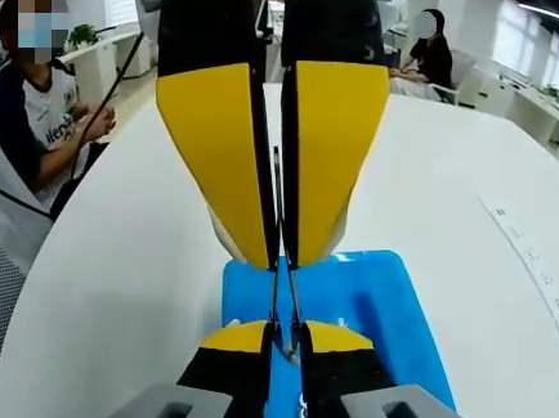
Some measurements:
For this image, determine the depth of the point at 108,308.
18.4 centimeters
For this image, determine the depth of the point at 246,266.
17.0 centimeters
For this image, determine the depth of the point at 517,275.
21.8 centimeters
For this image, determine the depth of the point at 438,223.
28.0 centimeters
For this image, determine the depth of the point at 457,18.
247.7 centimeters
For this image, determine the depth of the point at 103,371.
14.3 centimeters
